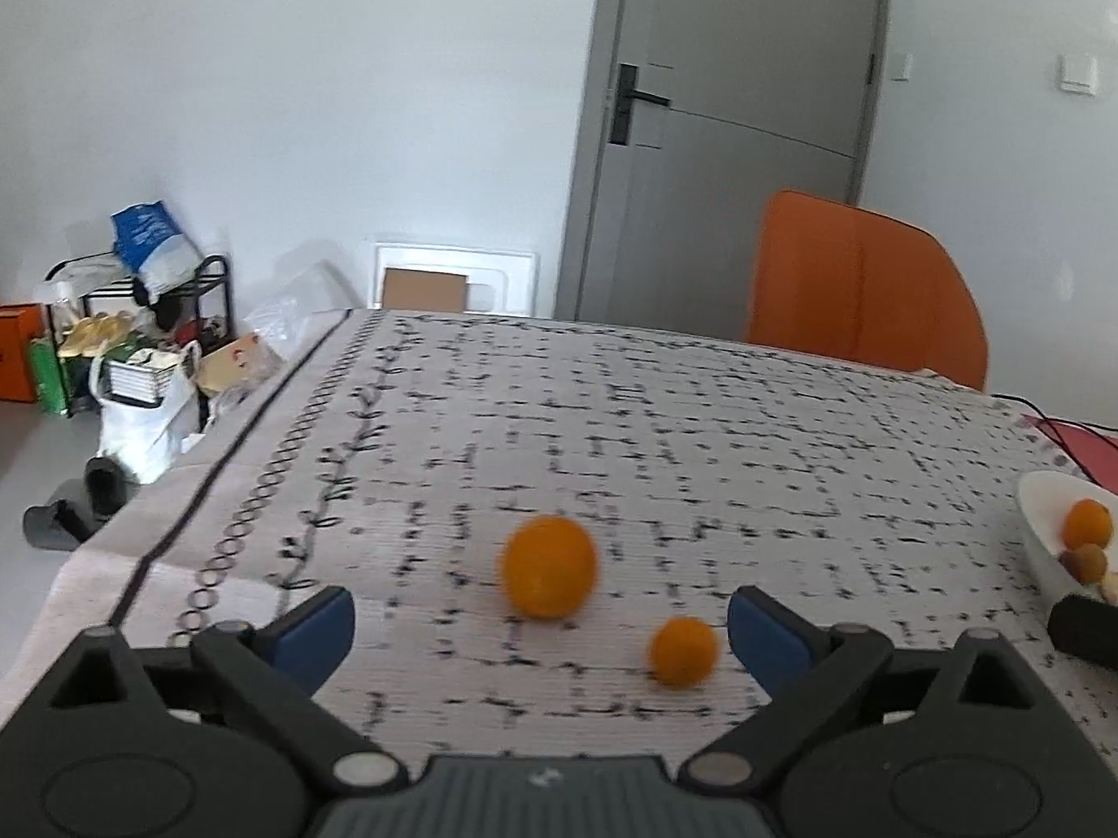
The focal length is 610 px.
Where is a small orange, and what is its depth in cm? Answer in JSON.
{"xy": [548, 561], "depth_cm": 21.3}
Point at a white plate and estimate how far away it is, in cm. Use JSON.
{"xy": [1045, 495], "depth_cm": 30.7}
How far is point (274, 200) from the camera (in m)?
1.539
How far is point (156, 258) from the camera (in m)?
1.383
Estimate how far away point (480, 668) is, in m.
0.200
